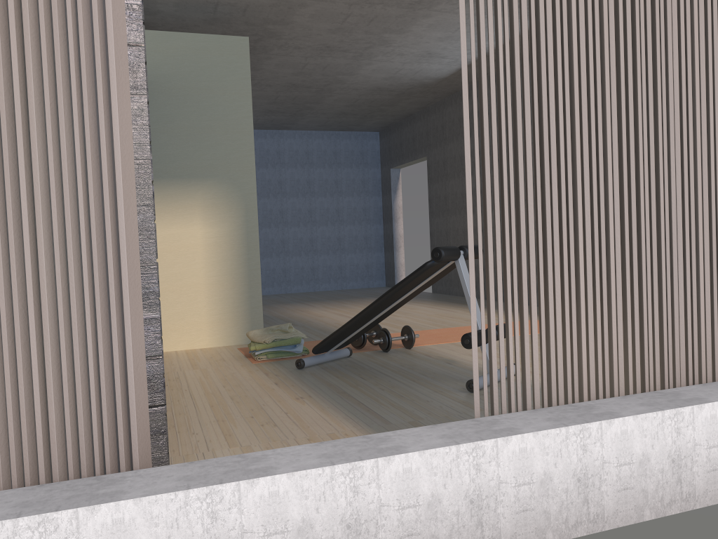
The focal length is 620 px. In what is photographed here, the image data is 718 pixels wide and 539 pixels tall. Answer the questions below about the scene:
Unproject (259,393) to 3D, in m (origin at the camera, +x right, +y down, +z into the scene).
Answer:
(-0.54, 0.67, 3.37)

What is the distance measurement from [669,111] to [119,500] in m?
1.98

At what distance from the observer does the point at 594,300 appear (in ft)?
6.51

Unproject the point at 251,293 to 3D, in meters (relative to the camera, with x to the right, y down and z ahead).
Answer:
(-0.89, 0.20, 5.14)

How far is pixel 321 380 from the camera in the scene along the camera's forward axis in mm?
3612

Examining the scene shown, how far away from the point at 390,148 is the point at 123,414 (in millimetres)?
9525

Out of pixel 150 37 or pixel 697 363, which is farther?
pixel 150 37

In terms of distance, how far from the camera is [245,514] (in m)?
1.40

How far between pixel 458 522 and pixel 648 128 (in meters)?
1.39

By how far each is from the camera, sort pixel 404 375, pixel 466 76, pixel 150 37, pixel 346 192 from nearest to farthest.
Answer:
pixel 466 76 → pixel 404 375 → pixel 150 37 → pixel 346 192

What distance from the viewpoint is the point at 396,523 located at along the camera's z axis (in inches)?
60.1

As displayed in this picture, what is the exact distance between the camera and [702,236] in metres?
2.10

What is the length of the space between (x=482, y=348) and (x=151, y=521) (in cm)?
100

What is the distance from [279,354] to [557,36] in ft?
9.95

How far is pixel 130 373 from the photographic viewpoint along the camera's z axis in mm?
1512

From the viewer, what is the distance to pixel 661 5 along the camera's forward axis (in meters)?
2.03

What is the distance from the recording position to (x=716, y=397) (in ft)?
6.27

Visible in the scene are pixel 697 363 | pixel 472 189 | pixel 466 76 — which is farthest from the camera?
pixel 472 189

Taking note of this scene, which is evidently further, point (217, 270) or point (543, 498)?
point (217, 270)

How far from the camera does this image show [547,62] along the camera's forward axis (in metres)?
1.91

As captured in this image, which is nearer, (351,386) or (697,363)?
(697,363)

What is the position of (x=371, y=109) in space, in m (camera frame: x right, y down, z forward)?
(0.19, -2.37, 9.24)

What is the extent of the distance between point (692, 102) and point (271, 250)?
8.79 m
